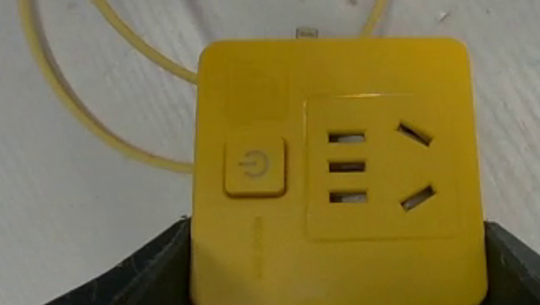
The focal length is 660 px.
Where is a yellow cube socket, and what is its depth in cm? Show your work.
Location: (338, 190)
Endpoints: (194, 180), (477, 172)
Span in pixels = sqrt((477 - 194)^2 + (180 - 172)^2) = 283 px
Actual span ≈ 5.7 cm
Distance from the camera = focal length * actual span / span in pixels = 660 * 5.7 / 283 = 13.3 cm
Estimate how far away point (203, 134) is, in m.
0.135
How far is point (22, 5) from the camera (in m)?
0.217
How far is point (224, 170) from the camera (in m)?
0.133
